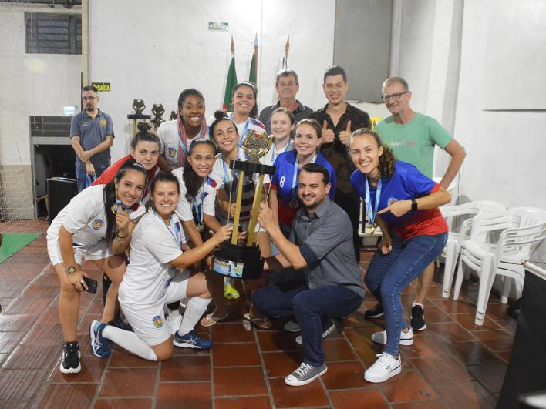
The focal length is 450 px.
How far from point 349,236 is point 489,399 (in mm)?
1132

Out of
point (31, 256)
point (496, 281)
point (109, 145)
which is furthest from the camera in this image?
point (109, 145)

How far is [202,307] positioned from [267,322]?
0.56 meters

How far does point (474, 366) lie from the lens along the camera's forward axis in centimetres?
271

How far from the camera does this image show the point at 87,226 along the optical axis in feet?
8.55

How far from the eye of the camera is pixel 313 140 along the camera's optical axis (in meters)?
2.82

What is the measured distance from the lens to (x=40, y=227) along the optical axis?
6.81m

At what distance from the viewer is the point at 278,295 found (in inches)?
111

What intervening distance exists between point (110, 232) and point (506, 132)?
3.36 m

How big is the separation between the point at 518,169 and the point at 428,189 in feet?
5.71

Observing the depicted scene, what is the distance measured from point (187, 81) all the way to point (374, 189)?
4.55 metres

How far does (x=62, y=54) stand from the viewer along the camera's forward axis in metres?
7.99

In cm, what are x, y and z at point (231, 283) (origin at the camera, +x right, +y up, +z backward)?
(-34, -65, -372)

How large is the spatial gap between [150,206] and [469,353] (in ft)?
7.24

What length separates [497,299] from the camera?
12.7ft

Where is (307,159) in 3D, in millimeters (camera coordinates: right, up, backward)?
(222, 295, -2897)

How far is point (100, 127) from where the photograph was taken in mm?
5719

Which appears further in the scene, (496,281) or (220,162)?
(496,281)

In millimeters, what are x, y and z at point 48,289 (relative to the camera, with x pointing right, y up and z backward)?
(-1894, -717, -3775)

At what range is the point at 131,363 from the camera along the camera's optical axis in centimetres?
264

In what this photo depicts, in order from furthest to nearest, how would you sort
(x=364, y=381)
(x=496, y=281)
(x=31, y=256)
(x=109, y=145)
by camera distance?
1. (x=109, y=145)
2. (x=31, y=256)
3. (x=496, y=281)
4. (x=364, y=381)

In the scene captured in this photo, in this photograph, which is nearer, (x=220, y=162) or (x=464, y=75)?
(x=220, y=162)

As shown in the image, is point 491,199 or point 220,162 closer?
point 220,162
